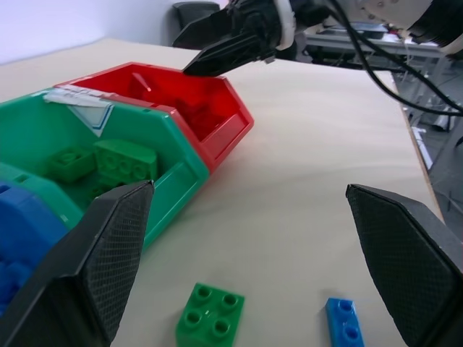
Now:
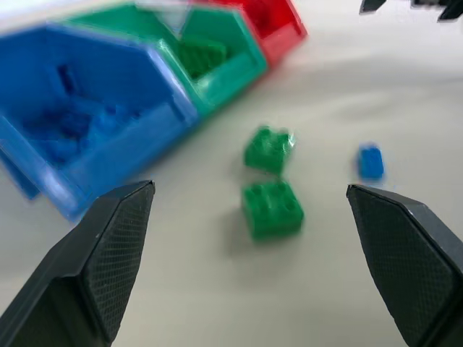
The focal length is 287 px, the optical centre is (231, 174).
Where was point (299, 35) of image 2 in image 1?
[246, 125]
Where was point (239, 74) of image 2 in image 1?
[172, 194]
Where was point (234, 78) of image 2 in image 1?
[163, 202]
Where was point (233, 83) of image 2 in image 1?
[162, 210]
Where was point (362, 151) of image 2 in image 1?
[333, 308]
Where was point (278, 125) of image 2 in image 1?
[223, 261]
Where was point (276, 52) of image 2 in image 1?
[219, 153]
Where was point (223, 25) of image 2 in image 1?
[152, 129]
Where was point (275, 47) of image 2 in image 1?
[218, 147]
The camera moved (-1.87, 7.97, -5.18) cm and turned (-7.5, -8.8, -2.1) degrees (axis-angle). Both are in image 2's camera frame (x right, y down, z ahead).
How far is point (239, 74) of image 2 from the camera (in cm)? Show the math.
Same point in image 1: (172, 194)
Lens distortion: small
Without the rotation = (172, 194) rotated by (7.5, 8.8, 2.1) degrees = (217, 155)
Disparity in y = 155 - 74 = 81 px
Pixels from centre = 155 - 174 = -19 px
Depth = (focal length × move down - pixels from centre × move ahead) / disparity = (287 × 7.97 - (-19) × (-5.18)) / 81 = (2287.39 - 98.42) / 81 = 2188.97 / 81 = 27.0 cm
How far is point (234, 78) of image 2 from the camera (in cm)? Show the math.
Same point in image 1: (163, 202)
Lens distortion: small
Without the rotation = (163, 202) rotated by (7.5, 8.8, 2.1) degrees = (208, 162)
Disparity in y = 162 - 78 = 84 px
Pixels from centre = 162 - 174 = -12 px
Depth = (focal length × move down - pixels from centre × move ahead) / disparity = (287 × 7.97 - (-12) × (-5.18)) / 84 = (2287.39 - 62.16) / 84 = 2225.23 / 84 = 26.5 cm
